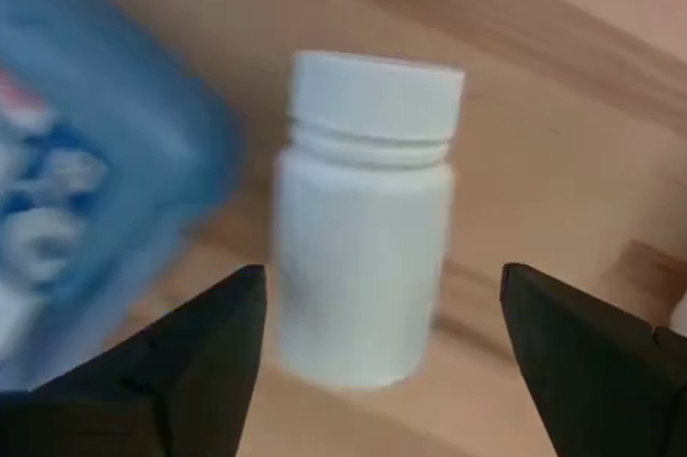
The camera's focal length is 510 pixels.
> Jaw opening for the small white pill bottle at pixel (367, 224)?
4.0 cm, roughly.
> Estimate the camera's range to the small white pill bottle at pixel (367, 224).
Somewhere near 10.3 cm.
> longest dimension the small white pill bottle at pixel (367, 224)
Best guess, 7.1 cm.
